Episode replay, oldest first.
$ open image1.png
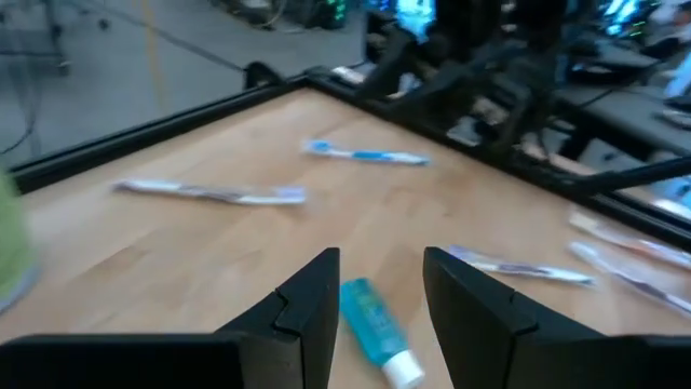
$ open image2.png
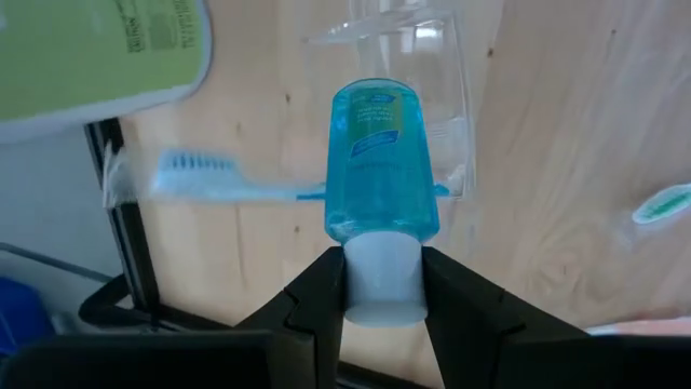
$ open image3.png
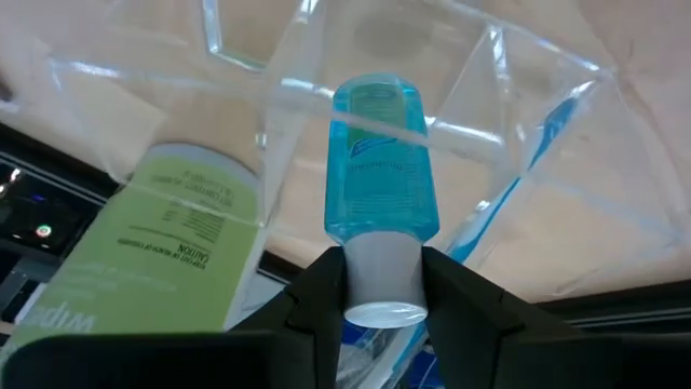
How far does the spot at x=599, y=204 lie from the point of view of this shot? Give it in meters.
~0.224 metres
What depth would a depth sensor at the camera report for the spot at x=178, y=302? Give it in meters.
~0.188 metres
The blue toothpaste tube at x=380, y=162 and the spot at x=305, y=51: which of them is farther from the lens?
the spot at x=305, y=51
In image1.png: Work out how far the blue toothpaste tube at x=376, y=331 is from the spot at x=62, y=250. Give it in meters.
~0.254 metres
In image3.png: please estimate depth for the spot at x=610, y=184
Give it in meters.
~0.206 metres
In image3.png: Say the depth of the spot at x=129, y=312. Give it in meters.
~0.168 metres
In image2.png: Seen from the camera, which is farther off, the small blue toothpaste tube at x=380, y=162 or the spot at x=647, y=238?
the spot at x=647, y=238
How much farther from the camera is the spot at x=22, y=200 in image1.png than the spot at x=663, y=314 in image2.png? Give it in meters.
0.054 metres
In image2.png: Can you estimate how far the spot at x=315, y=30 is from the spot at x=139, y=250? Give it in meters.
~0.297 metres
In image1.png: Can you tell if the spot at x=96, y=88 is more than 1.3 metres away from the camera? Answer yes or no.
yes
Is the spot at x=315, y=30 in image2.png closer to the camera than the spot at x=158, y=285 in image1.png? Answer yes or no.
yes
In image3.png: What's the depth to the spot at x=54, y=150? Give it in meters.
~0.263 metres
